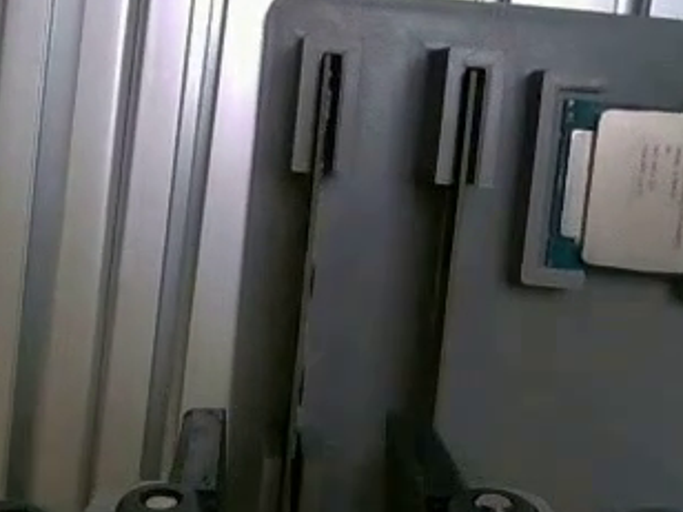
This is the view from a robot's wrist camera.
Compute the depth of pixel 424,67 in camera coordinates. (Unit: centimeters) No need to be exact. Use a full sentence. Pixel 424,67 lies at roughly 24 centimeters from the camera.
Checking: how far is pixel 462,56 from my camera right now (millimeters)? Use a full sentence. The camera is separated from pixel 462,56 by 217 millimeters.
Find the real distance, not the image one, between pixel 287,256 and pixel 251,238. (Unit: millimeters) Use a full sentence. From pixel 287,256 to pixel 251,238 it is 11 millimeters.
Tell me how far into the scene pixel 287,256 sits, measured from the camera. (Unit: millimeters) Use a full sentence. From the lens, pixel 287,256 is about 247 millimeters away.
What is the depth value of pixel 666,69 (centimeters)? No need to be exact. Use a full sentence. From where the picture was taken, pixel 666,69 is about 25 centimeters away.
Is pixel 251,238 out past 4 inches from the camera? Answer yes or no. Yes.
